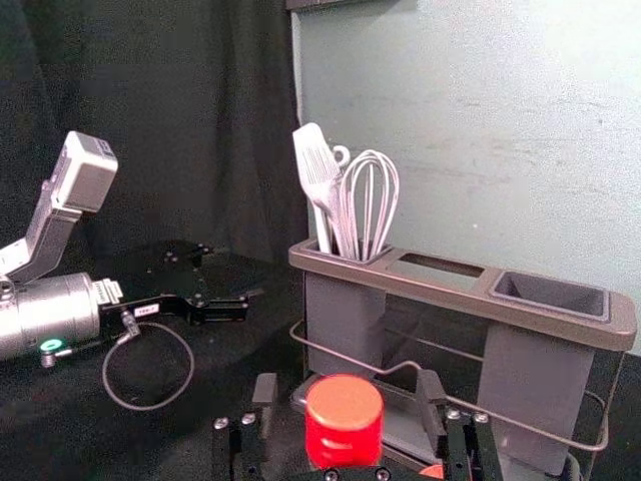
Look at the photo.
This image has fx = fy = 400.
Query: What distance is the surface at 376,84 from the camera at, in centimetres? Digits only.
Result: 83.6
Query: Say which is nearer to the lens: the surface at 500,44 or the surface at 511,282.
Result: surface at 511,282
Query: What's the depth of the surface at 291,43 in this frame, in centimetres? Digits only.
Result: 89.2
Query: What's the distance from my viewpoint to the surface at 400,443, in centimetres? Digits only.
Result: 31.9
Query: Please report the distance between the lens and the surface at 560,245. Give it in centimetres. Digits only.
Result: 73.6
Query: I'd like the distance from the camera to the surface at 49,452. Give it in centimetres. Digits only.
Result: 34.0
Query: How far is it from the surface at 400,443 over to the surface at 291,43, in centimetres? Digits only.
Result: 84.9
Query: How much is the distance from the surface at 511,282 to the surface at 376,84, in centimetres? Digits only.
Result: 66.0
